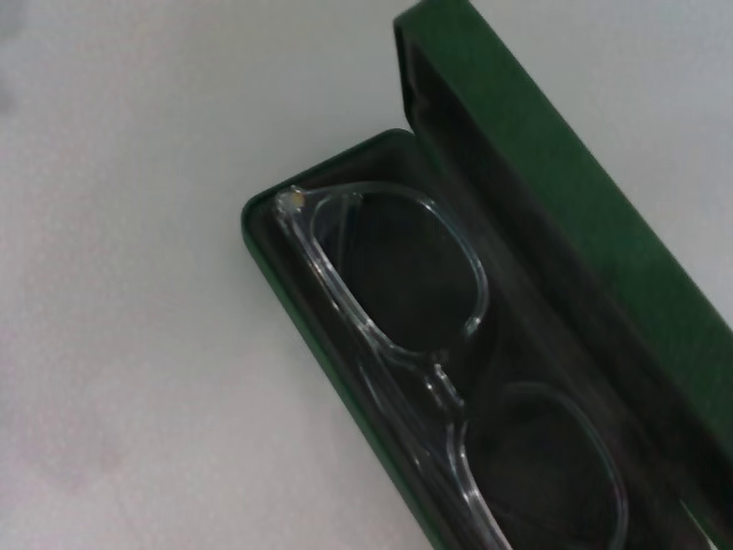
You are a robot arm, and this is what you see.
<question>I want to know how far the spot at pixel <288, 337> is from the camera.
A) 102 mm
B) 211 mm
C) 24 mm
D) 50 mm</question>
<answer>B</answer>
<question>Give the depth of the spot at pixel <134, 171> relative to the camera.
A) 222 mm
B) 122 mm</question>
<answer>A</answer>
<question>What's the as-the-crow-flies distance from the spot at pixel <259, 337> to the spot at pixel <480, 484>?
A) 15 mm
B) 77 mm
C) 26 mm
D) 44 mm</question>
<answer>B</answer>
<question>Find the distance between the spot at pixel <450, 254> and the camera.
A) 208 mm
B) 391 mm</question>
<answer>A</answer>
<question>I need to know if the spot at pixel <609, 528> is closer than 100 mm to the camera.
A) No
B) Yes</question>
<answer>A</answer>
